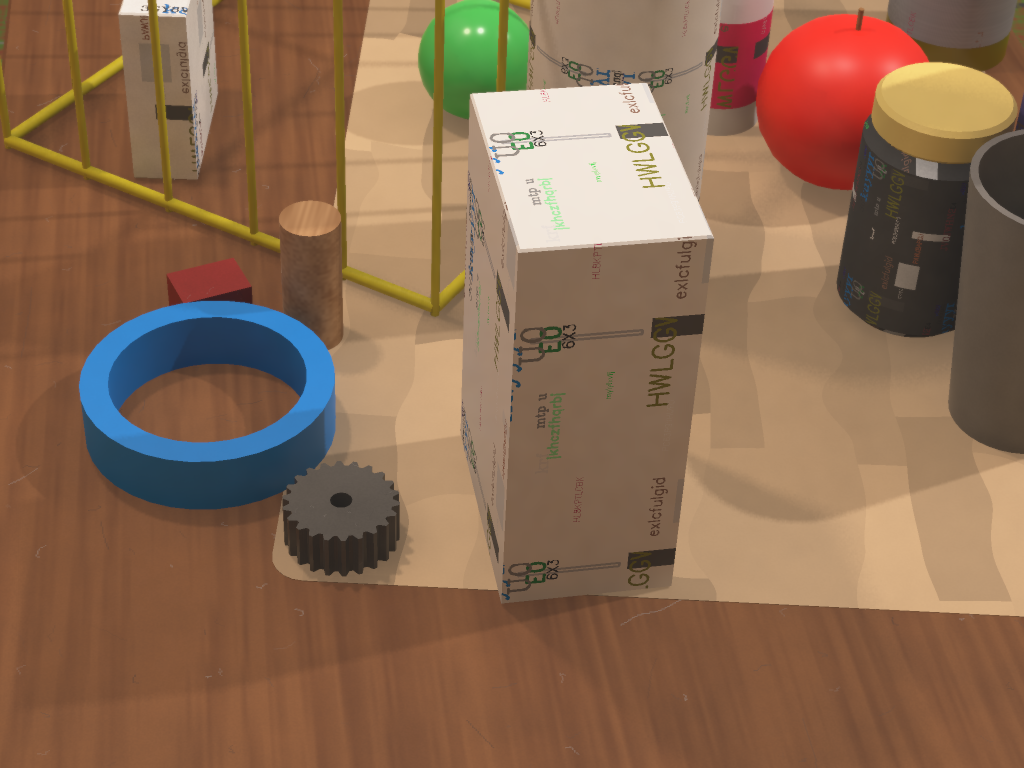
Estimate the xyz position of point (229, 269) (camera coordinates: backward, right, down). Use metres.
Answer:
(-0.850, -0.117, -0.048)

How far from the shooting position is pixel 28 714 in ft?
2.25

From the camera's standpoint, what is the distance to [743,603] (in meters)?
0.74

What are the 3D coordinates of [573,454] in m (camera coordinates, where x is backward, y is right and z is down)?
(-0.692, 0.021, 0.024)

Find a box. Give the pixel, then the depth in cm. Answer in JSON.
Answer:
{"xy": [579, 337], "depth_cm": 65.9}

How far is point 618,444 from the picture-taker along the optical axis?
27.26 inches

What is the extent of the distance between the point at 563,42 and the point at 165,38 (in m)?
0.19

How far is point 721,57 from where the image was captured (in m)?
0.95

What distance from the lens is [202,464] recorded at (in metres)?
0.75

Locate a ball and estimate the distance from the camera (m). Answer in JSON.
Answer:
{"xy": [474, 53], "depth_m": 0.940}

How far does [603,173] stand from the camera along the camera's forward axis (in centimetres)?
66.8

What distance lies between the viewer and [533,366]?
664 mm

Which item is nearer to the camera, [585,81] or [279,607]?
[279,607]

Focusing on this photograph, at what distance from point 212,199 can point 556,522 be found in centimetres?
29.1

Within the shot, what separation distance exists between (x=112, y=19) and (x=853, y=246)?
41.6cm

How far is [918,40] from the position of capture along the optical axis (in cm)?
102.6

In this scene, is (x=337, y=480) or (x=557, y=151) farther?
(x=337, y=480)

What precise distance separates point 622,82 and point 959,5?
0.28 metres

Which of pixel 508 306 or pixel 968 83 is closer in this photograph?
pixel 508 306
